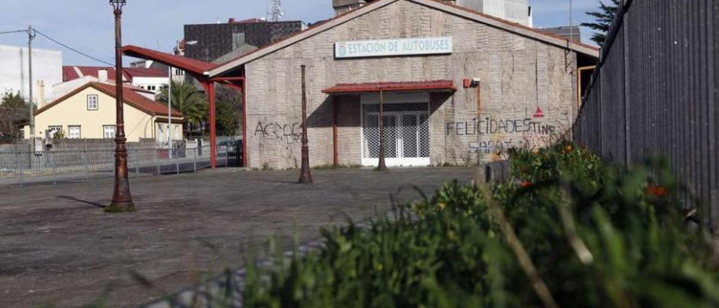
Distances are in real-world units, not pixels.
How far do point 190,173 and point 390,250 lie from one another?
3366 centimetres

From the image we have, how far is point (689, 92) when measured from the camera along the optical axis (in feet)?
15.4

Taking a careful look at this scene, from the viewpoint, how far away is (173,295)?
3.21 meters

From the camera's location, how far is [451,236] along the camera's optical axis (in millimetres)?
3480

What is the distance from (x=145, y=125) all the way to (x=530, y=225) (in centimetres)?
7322

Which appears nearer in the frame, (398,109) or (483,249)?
(483,249)

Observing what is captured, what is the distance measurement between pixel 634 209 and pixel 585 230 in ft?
2.30

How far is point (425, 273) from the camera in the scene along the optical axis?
302cm

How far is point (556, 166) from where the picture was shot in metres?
8.40

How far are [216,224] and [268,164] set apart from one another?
23437mm

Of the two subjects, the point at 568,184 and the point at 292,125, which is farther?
the point at 292,125

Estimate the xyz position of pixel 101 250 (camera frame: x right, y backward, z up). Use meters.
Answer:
(-2.90, -10.20, -1.08)

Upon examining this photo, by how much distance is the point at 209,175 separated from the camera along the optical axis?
33866mm

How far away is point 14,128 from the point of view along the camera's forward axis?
7569cm

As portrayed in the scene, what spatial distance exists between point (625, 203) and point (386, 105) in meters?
33.7

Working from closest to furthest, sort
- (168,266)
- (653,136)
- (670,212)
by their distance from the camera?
(670,212), (653,136), (168,266)

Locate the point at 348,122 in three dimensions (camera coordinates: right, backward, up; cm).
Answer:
(-42, -3575, 123)

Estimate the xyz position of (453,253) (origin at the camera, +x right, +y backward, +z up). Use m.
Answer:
(0.33, -3.18, -0.35)

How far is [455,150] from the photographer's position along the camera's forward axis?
3437cm

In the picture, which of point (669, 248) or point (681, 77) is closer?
point (669, 248)

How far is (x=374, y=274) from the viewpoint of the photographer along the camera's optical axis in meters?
3.11

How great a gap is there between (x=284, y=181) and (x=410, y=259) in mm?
23679

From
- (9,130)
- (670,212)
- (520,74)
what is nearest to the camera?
(670,212)
